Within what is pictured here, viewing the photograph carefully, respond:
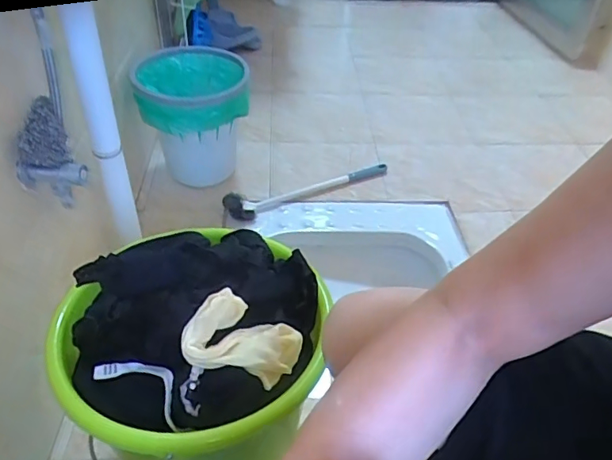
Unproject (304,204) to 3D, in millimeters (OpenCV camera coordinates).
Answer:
(-5, -64, 1243)

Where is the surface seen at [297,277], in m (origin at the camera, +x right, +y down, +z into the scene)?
(-0.010, 0.059, 0.632)

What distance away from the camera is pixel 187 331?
1.729ft

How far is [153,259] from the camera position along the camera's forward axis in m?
0.568

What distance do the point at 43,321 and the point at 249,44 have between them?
51.02 inches

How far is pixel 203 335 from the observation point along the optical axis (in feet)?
1.691

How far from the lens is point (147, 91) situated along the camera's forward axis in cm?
104.1

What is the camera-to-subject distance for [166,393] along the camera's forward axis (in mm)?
528

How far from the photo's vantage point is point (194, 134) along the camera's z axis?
1118 mm

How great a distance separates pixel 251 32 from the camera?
167.7 cm

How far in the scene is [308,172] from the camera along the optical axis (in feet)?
4.416

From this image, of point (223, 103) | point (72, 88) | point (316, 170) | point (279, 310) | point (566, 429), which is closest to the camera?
point (566, 429)

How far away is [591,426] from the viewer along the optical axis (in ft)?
1.240

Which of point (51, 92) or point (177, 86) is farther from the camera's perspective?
point (177, 86)

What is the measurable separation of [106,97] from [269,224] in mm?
505

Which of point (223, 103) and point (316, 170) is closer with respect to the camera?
point (223, 103)

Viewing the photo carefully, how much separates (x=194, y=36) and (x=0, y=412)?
3.621 ft

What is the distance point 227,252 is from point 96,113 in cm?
39.1

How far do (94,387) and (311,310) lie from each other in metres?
0.260

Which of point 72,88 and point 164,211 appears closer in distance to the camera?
point 72,88

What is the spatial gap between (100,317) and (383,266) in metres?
0.778

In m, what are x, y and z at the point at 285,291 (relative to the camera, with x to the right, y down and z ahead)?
(-0.024, 0.074, 0.605)

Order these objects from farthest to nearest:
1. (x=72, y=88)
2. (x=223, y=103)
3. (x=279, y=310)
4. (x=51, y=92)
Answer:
(x=223, y=103), (x=72, y=88), (x=51, y=92), (x=279, y=310)
